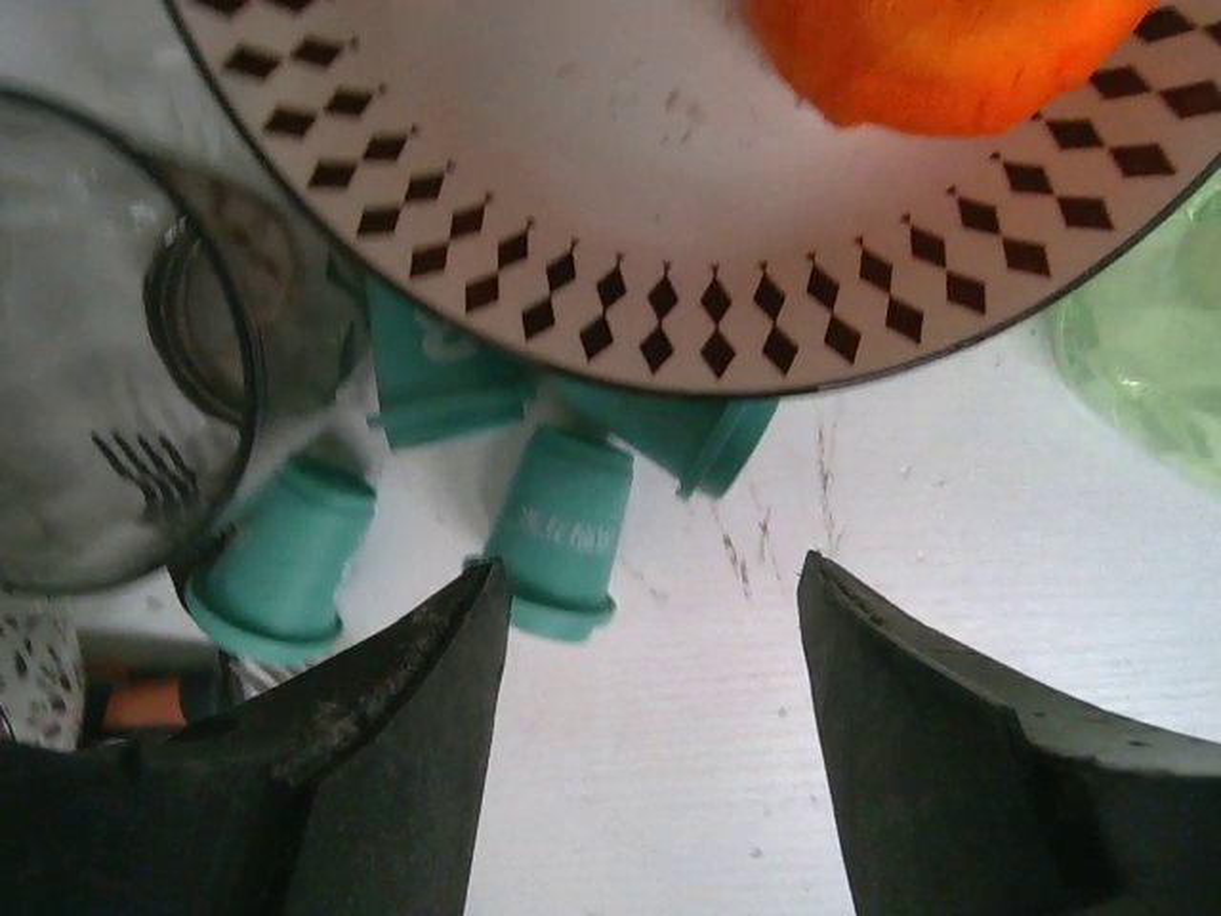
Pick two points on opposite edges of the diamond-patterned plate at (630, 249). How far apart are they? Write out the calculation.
Physical span ≈ 14.9 cm
Edges: (302, 197), (1183, 197)
Apparent span = 1183 - 302 = 881 px
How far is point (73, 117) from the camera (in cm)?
15.8
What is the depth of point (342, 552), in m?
0.170
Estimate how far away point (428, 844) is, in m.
0.091
